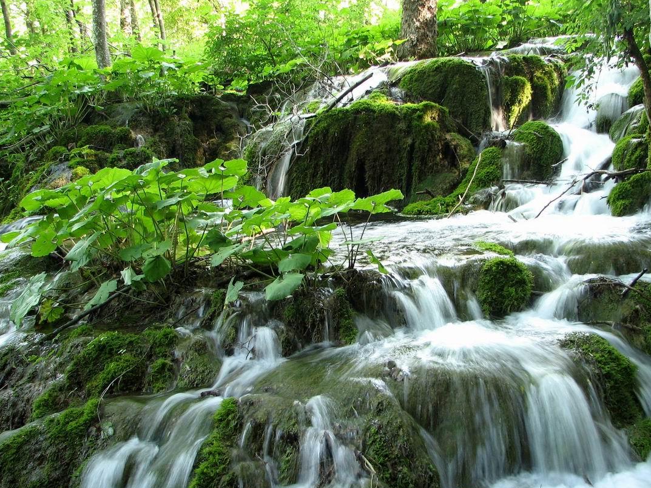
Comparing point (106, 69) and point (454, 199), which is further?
point (106, 69)

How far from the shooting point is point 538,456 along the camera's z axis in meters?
2.62

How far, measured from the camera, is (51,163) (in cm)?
746

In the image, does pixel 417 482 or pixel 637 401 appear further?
pixel 637 401

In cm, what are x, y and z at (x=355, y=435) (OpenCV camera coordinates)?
(15, 97, 243)

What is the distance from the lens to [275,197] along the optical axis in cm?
736

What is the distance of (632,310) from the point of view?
3.34 meters

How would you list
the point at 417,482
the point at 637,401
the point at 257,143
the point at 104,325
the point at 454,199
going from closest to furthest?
the point at 417,482
the point at 637,401
the point at 104,325
the point at 454,199
the point at 257,143

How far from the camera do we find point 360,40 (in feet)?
33.6

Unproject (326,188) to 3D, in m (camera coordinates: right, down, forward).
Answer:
(0.01, -0.41, 3.56)

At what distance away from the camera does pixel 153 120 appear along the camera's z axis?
8937 mm

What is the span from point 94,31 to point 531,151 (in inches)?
317

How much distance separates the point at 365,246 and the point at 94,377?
8.63 ft

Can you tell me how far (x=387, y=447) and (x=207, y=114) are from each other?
854 centimetres

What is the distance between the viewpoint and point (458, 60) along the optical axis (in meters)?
7.89

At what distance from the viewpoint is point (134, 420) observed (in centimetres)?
271

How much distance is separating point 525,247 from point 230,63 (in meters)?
8.06

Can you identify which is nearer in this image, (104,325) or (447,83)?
(104,325)

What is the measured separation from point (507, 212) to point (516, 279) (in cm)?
240

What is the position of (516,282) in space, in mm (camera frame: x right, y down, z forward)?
(1514, 304, 3837)

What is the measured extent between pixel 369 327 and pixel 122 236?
2014 mm

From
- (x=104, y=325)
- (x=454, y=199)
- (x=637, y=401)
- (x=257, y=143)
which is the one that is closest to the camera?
(x=637, y=401)

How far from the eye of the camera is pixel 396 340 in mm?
3369
